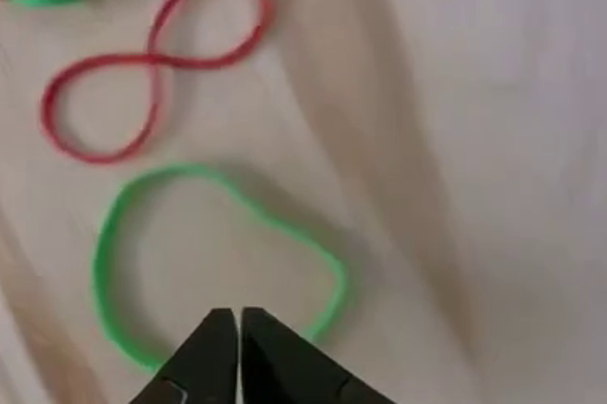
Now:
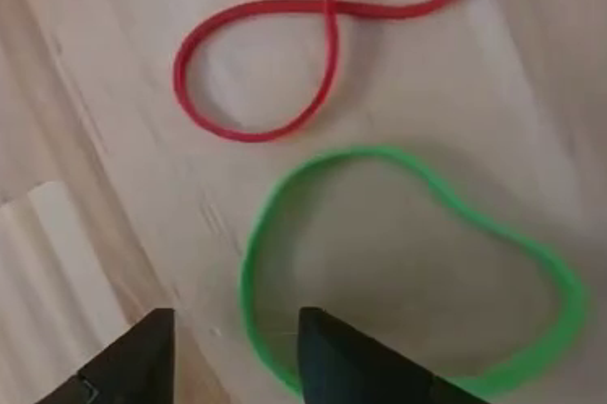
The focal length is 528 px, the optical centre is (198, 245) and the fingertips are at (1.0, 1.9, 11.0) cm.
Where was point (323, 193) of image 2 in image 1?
[156, 203]
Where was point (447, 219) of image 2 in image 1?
[249, 223]
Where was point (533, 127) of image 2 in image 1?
[309, 151]
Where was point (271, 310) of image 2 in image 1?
[120, 297]
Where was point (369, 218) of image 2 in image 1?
[190, 221]
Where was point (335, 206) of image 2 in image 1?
[164, 213]
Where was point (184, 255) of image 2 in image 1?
[51, 254]
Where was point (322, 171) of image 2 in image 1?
[153, 184]
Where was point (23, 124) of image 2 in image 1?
out of view
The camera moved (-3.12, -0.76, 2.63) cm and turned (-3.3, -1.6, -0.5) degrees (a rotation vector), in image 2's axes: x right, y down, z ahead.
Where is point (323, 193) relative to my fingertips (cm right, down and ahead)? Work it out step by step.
In image 1: (156, 203)
Lens distortion: small
With the camera's turn undone = (156, 203) rotated by (3.3, 1.6, 0.5) degrees = (171, 172)
Disparity in x = 171 - 323 = -152 px
Pixels from centre = 171 - 198 = -27 px
Depth = (focal length · move right - pixels from centre · move ahead) / disparity = (528 · (-3.12) - (-27) · 2.63) / (-152) = (-1647.36 - (-71.01)) / (-152) = -1576.35 / (-152) = 10.4 cm
Right of the camera = (x - centre x) · depth / focal length = (323 - 198) · 10.4 / 528 = 2.5 cm
Down from the camera = (y - centre y) · depth / focal length = (193 - 245) · 10.4 / 528 = -1.0 cm
Offset = (right, down, depth) - fingertips = (2.5, -1.0, 10.4) - (1.0, 1.9, 11.0) = (1.5, -2.9, -0.6) cm
Between the fingers? no
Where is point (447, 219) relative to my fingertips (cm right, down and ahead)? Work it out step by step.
In image 1: (249, 223)
Lens distortion: small
With the camera's turn undone = (249, 223) rotated by (3.3, 1.6, 0.5) degrees = (264, 193)
Disparity in x = 264 - 447 = -183 px
Pixels from centre = 264 - 198 = 66 px
Depth = (focal length · move right - pixels from centre · move ahead) / disparity = (528 · (-3.12) - 66 · 2.63) / (-183) = (-1647.36 - 173.58) / (-183) = -1820.94 / (-183) = 10.0 cm
Right of the camera = (x - centre x) · depth / focal length = (447 - 198) · 10.0 / 528 = 4.7 cm
Down from the camera = (y - centre y) · depth / focal length = (219 - 245) · 10.0 / 528 = -0.5 cm
Offset = (right, down, depth) - fingertips = (4.7, -0.5, 10.0) - (1.0, 1.9, 11.0) = (3.7, -2.4, -1.0) cm
Between the fingers? no
